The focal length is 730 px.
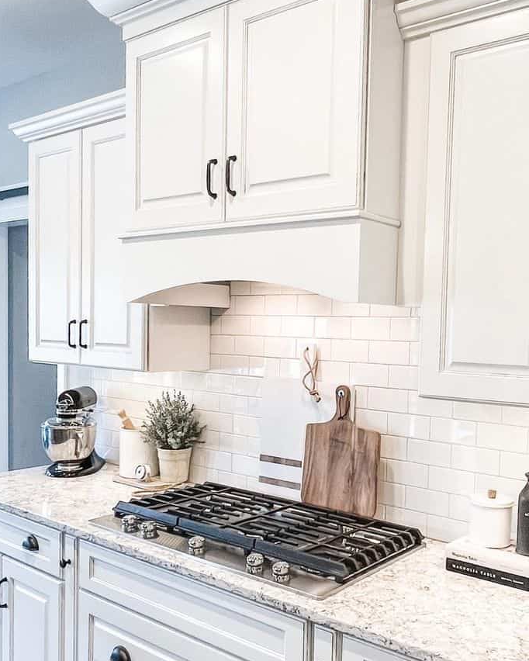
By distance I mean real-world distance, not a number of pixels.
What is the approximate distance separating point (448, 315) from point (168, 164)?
1030mm

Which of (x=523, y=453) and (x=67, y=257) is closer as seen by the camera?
(x=523, y=453)

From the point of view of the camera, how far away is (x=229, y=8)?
2.20 m

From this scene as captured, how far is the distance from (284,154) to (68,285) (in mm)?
1297

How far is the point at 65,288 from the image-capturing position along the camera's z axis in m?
3.00

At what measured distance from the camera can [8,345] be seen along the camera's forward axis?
445cm

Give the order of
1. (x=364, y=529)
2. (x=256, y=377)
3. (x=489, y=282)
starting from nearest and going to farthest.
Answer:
(x=489, y=282)
(x=364, y=529)
(x=256, y=377)

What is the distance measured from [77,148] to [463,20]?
1.63 meters

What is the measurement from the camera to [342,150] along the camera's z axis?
1.90m

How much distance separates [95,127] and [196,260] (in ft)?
2.99

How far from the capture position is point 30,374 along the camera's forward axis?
4610 mm

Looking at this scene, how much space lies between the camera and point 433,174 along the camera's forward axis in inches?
74.0

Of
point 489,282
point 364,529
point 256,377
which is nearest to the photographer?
point 489,282

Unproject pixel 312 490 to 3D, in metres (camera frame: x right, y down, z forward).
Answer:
(0.16, 0.53, 2.37)

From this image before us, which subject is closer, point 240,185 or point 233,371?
point 240,185

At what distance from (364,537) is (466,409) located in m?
0.48

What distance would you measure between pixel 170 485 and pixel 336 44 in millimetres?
1641

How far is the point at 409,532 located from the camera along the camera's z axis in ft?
6.84

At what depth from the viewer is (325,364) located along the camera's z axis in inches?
95.7

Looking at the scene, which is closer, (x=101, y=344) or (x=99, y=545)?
(x=99, y=545)

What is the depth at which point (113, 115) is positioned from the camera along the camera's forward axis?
109 inches

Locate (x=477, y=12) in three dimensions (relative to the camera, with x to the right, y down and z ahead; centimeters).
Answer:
(52, -76, 181)

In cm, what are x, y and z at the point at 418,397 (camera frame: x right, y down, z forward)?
(46, 20, 214)
